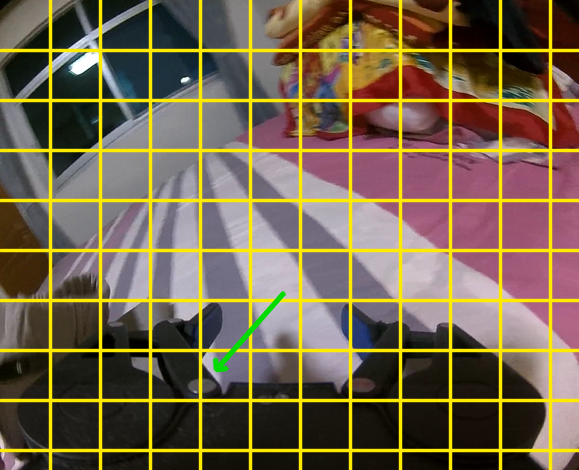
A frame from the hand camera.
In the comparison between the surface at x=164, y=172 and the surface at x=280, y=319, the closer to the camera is the surface at x=280, y=319.
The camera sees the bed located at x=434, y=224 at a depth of 0.7 ft.
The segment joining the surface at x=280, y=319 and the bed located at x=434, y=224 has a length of 0.5 ft.
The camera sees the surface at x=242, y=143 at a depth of 3.1 ft.
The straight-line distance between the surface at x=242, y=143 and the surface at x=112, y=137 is 4.3 ft.
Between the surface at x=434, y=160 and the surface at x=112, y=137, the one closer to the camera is the surface at x=434, y=160.
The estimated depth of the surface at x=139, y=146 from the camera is 5.3 ft.
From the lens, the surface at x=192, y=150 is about 5.8 ft away.
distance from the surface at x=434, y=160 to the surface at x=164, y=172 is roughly 6.1 ft
